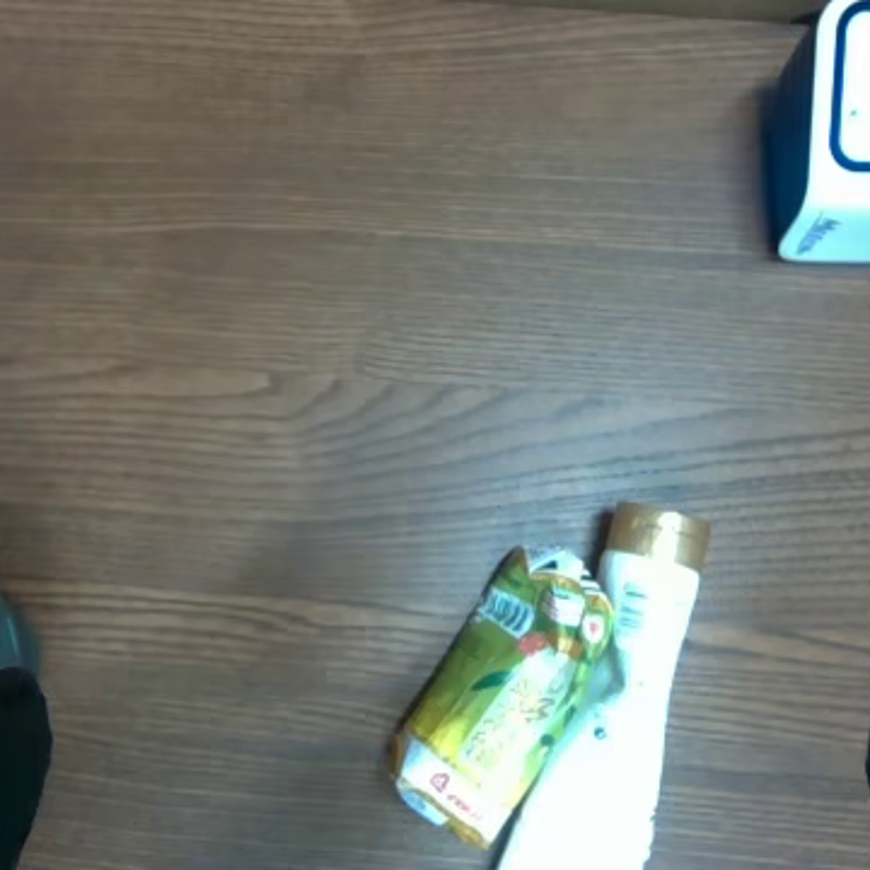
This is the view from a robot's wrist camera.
Input: What tool-frame translation puts the tip on the packet? Give it in inches. Roughly is fine.
Output: right: 1, down: 8, forward: 8
Input: Ignoring left-right and up-down, how far ahead of the fingers along the approach axis is the gold cap? Give it in inches. Roughly is fine. Just the number.
Output: 10
Input: Must the jaws be moved left so they line up with the gold cap?
Output: No
